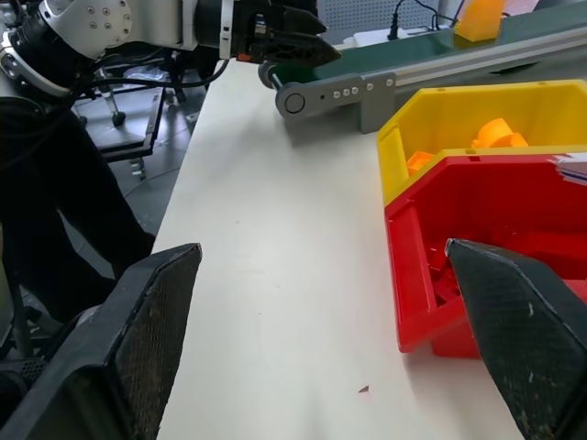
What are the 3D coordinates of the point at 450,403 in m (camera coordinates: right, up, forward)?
(0.092, -0.106, 0.206)

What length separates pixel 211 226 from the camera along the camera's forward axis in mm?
345

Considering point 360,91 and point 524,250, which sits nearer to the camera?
point 524,250

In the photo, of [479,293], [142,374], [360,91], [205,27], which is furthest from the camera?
[360,91]

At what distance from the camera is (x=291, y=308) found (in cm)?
26.5

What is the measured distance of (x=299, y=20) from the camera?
1.152ft

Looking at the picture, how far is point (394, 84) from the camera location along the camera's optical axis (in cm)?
40.2

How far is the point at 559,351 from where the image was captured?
0.060 meters

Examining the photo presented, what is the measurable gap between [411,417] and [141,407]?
0.612 feet

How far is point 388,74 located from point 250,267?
261 mm

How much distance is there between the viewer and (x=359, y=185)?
360mm

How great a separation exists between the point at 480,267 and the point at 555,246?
0.186 metres

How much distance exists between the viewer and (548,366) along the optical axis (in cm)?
6.2

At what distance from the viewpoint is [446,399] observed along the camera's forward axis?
0.208 metres

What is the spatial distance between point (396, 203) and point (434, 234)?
3.8 cm

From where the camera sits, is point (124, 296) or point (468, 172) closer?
point (124, 296)

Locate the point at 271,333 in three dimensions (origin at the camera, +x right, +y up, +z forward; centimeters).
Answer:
(-1.3, -8.0, 25.2)

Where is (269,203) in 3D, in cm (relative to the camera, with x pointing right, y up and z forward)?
(-2.1, 1.7, 36.0)

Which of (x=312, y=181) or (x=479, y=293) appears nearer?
(x=479, y=293)

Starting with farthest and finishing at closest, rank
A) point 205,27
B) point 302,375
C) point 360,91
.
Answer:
1. point 360,91
2. point 205,27
3. point 302,375

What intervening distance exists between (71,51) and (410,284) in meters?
0.351

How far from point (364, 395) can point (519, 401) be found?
0.160 metres

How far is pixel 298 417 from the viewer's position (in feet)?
0.692
